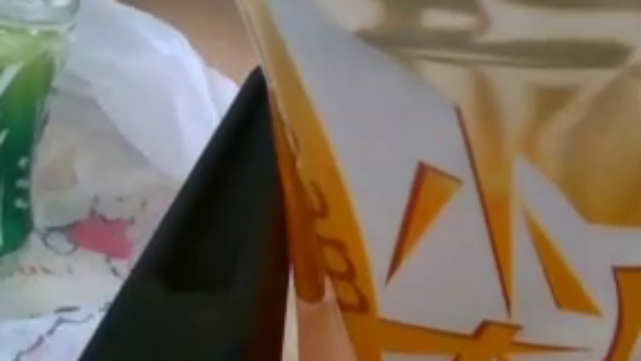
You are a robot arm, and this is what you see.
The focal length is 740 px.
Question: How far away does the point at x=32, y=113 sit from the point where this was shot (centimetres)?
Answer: about 42 centimetres

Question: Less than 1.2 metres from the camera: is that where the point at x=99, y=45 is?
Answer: yep

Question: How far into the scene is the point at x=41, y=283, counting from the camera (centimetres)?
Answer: about 46 centimetres

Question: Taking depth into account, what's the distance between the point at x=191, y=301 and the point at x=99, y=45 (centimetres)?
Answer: about 45 centimetres

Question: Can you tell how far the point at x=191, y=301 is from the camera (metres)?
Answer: about 0.08 metres

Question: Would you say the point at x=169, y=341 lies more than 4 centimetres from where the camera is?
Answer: yep

